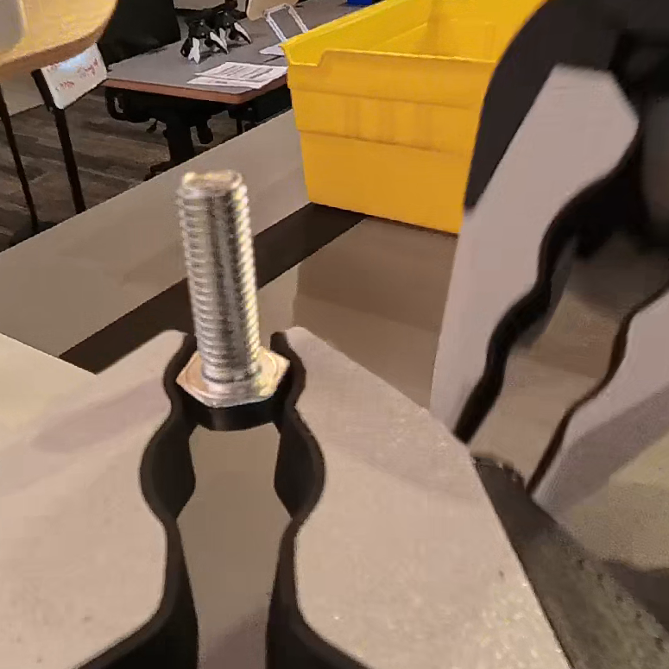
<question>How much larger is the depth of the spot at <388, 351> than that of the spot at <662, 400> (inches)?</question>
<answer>7.9 inches</answer>
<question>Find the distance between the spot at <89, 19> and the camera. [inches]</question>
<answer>10.0 inches</answer>
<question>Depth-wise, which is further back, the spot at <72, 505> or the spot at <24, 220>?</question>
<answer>the spot at <24, 220></answer>
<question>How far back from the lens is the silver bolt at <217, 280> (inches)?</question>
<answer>3.8 inches</answer>
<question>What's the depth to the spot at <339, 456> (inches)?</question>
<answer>3.7 inches</answer>
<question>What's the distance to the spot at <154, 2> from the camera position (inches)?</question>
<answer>122.4 inches</answer>
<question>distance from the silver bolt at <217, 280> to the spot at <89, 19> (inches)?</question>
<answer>8.0 inches</answer>
